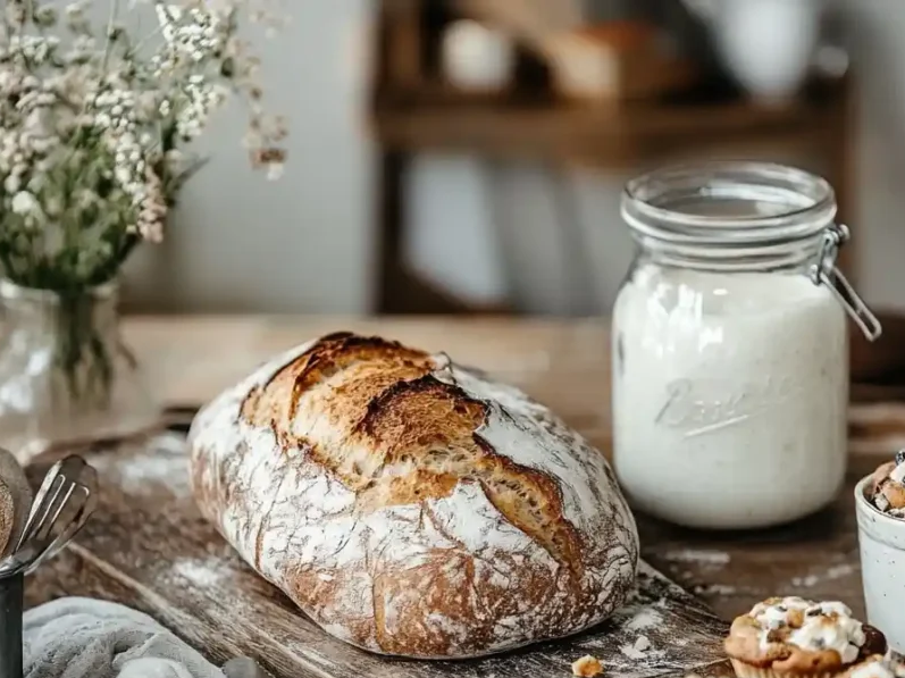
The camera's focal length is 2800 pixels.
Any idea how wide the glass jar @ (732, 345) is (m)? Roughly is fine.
It measures about 0.13 metres.

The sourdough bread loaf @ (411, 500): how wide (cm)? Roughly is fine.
Around 13 centimetres, I'd say.

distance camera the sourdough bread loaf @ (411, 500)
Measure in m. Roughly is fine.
I'd estimate 1.21 metres.

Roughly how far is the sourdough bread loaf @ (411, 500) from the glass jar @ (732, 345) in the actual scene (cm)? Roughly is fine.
roughly 21 centimetres

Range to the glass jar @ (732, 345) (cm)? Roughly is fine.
Roughly 133 centimetres from the viewpoint.

